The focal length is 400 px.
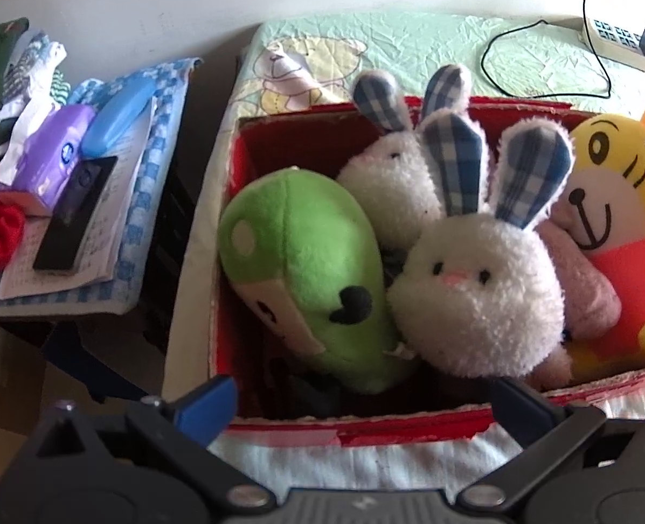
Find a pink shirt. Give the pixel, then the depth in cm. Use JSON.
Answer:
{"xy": [631, 281], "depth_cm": 17.6}

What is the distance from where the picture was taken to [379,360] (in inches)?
7.39

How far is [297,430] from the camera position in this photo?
6.08 inches

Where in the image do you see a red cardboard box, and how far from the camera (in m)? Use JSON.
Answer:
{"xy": [463, 422], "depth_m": 0.152}

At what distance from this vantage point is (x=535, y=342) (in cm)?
14.4

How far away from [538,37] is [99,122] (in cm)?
65.1

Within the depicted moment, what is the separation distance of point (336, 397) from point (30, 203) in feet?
1.478

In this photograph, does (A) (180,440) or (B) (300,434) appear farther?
(B) (300,434)

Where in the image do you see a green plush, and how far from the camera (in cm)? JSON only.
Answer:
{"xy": [302, 274], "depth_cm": 16.5}

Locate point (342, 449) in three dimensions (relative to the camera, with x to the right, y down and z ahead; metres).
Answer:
(0.012, 0.131, 0.259)

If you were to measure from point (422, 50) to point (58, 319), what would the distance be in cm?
56.1

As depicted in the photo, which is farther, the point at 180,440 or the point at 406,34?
the point at 406,34

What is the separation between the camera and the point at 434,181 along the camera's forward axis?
0.177 m

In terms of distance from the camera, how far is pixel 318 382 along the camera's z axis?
0.192 m

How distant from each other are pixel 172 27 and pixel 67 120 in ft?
0.881

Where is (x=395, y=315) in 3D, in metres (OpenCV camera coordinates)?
(0.033, 0.024, 0.178)

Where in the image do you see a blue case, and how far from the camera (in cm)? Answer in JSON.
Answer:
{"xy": [118, 112], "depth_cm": 45.7}

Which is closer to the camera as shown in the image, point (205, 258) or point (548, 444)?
point (548, 444)

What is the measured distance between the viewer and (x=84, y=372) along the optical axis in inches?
32.42

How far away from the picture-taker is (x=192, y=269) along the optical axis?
353 millimetres

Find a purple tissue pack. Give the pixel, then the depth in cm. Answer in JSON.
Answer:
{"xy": [54, 155], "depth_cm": 40.3}

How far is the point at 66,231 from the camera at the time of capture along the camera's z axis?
0.396 metres
